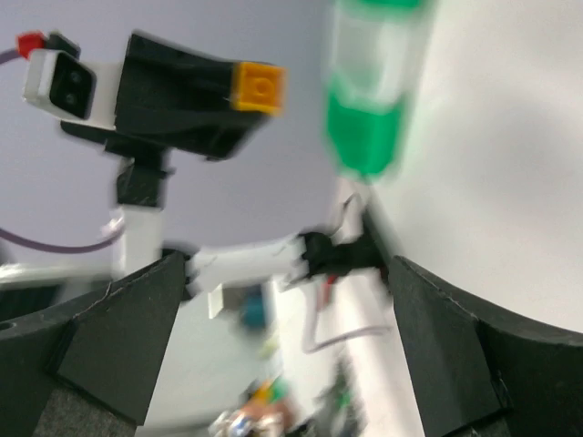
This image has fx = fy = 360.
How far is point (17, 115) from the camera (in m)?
0.669
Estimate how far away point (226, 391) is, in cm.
281.8
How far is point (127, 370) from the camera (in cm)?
10.1
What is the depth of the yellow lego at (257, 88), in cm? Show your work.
Physical size ≈ 3.3 cm
Edges: (255, 111), (260, 63)
Size in pixels = √((260 - 255)² + (111 - 63)²) = 48 px
Distance = focal length · physical size / size in pixels = 360 · 3.3 / 48 = 24.8 cm
